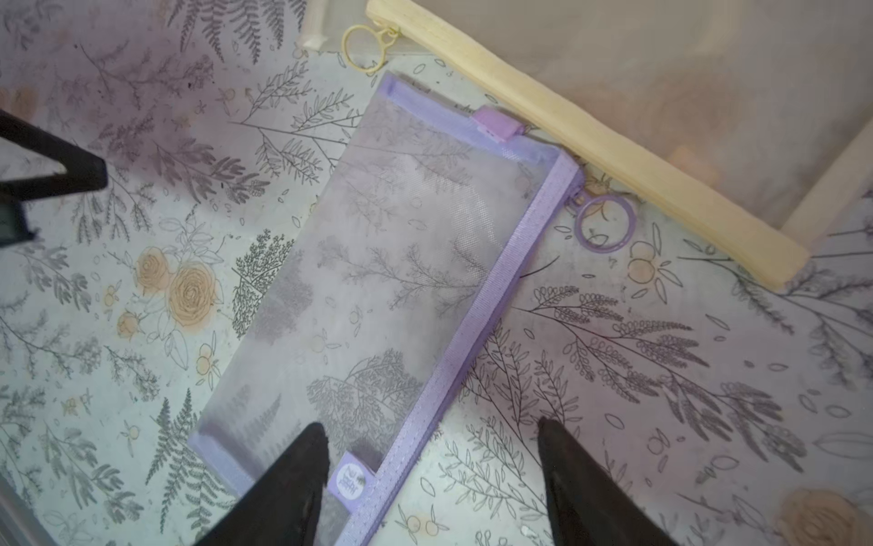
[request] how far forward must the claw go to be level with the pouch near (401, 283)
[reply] Approx. 82 mm.
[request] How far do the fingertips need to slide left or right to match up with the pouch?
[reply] Left by 18 mm.
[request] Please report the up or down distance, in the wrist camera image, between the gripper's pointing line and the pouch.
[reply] Up by 7 mm.
